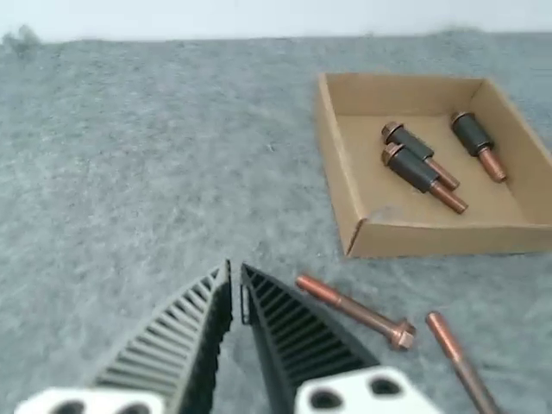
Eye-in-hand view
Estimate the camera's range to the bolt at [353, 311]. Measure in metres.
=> 0.218 m
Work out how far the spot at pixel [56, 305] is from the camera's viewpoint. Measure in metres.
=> 0.215 m
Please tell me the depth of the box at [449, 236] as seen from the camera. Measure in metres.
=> 0.232 m
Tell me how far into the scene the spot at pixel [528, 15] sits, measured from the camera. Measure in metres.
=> 0.485 m
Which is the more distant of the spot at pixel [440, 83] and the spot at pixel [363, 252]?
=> The spot at pixel [440, 83]
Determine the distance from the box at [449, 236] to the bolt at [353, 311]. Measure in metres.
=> 0.074 m
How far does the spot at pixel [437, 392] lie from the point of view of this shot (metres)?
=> 0.208 m
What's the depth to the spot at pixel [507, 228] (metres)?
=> 0.230 m
